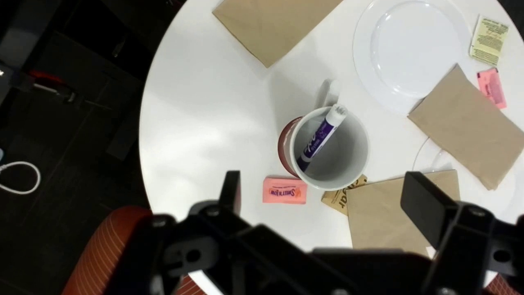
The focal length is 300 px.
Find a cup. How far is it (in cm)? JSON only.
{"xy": [337, 165], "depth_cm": 39.3}
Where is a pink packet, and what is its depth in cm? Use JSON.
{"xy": [488, 77], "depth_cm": 47.8}
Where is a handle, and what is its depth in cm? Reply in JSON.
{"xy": [333, 85], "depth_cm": 34.2}
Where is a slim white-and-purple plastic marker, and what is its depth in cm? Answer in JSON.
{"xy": [337, 114], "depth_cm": 31.9}
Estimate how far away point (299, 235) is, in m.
0.432
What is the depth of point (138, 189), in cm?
112.8
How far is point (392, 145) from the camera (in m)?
0.454
